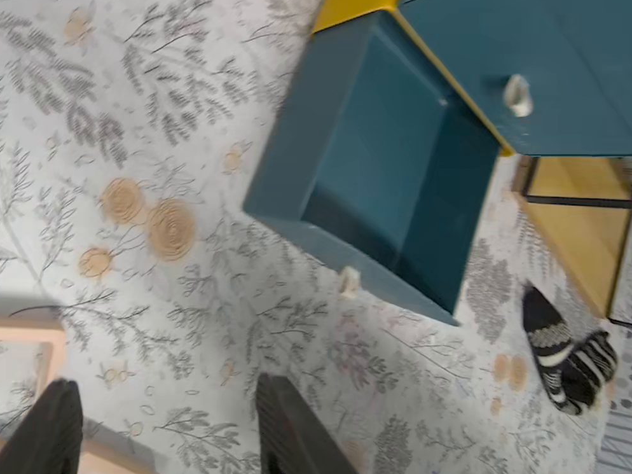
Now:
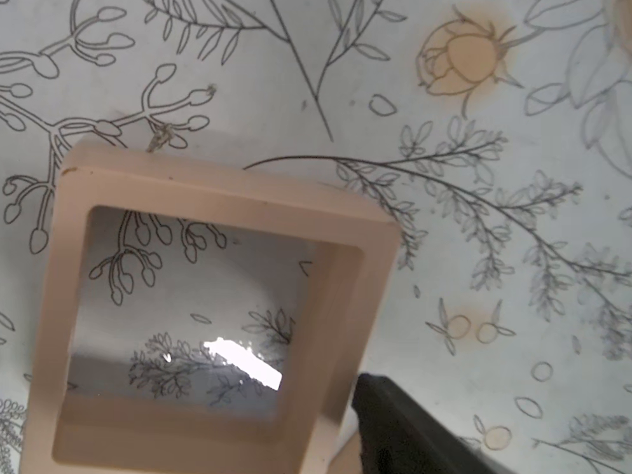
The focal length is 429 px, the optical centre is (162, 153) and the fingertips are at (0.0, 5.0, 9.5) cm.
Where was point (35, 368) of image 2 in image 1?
out of view
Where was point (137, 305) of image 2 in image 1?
out of view
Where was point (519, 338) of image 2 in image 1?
[137, 376]
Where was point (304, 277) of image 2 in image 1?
[39, 361]
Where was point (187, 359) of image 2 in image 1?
out of view
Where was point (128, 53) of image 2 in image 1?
out of view
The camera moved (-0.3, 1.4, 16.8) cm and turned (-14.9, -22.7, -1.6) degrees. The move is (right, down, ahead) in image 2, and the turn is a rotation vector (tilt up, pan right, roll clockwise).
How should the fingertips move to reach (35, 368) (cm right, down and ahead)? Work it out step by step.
Same point in image 1: out of view, so can't triangulate
Estimated depth ≈ 8.8 cm
Right of the camera ≈ -2.6 cm
Down from the camera ≈ 4.1 cm
Offset = (right, down, depth) − fingertips = (-2.6, 4.1, 8.8) − (0.0, 5.0, 9.5) = (-2.6, -0.9, -0.7) cm
Is that point where the fingertips would close? maybe
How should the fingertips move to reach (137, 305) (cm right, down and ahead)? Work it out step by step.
Same point in image 1: out of view, so can't triangulate
Estimated depth ≈ 10.7 cm
Right of the camera ≈ -0.6 cm
Down from the camera ≈ 3.5 cm
Offset = (right, down, depth) − fingertips = (-0.6, 3.5, 10.7) − (0.0, 5.0, 9.5) = (-0.6, -1.5, 1.2) cm
Is that point where the fingertips would close? no
